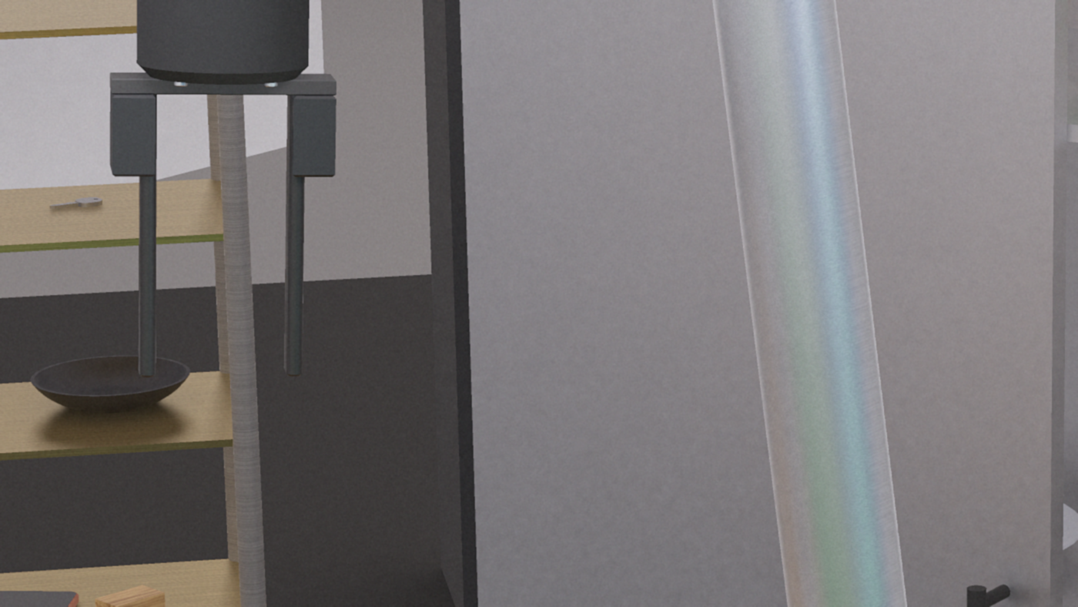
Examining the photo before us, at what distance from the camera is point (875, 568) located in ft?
4.208

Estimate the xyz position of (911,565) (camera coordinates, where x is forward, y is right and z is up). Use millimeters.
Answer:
(2068, 211, -148)

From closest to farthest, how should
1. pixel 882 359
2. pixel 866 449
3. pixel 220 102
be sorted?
pixel 866 449, pixel 882 359, pixel 220 102

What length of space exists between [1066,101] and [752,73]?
0.738 m

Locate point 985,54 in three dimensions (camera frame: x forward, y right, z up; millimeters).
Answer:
(1969, 241, 134)

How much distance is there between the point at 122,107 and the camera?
1.385 m

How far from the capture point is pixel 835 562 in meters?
1.280

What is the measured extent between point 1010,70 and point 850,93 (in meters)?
0.104

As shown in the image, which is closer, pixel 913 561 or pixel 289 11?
pixel 289 11

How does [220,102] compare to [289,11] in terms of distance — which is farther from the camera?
[220,102]

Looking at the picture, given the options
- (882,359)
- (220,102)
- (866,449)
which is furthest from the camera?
(220,102)

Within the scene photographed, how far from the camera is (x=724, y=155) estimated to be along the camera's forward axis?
6.853 ft

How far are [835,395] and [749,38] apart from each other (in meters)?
0.128

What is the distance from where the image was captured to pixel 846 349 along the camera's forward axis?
1269 millimetres

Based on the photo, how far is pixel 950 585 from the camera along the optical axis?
205.4cm

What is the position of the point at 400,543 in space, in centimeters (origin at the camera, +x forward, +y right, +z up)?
(444.2, -16.8, -29.2)

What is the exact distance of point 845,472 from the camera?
4.179 feet

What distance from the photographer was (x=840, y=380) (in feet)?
4.163

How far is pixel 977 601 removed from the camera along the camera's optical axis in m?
2.003

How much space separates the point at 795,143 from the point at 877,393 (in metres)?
0.095

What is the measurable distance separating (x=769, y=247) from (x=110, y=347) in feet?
13.842

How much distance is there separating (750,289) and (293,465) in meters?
3.533

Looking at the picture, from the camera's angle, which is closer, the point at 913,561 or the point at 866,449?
the point at 866,449
